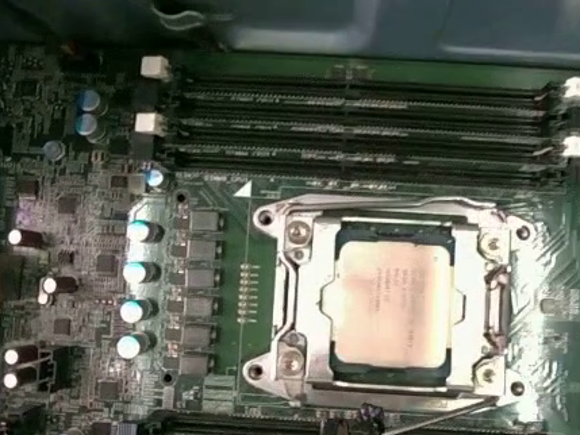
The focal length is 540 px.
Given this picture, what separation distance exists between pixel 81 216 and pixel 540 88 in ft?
0.585

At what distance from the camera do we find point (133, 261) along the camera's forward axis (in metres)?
0.201

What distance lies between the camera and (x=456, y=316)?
0.611 feet

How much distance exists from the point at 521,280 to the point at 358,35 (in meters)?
0.107

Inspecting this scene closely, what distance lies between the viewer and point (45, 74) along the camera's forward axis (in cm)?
21.2

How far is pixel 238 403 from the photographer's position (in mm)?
194

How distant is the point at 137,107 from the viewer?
19.3cm

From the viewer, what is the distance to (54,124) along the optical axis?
0.210m

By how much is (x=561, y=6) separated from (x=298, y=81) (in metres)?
0.091

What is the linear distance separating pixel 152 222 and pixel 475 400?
0.441 ft

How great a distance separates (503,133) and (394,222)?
53 millimetres

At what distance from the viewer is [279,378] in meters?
0.189

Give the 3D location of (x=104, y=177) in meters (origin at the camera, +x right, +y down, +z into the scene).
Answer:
(-0.070, -0.015, 0.206)

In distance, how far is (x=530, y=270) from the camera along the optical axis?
192 millimetres

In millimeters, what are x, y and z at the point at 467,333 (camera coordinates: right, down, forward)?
(62, 41, 185)

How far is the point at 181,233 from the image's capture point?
0.201 m

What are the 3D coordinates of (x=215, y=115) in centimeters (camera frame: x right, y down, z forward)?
(-2.7, -3.8, 20.2)

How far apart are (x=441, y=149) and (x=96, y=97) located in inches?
5.04

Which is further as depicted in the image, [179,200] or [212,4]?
[179,200]
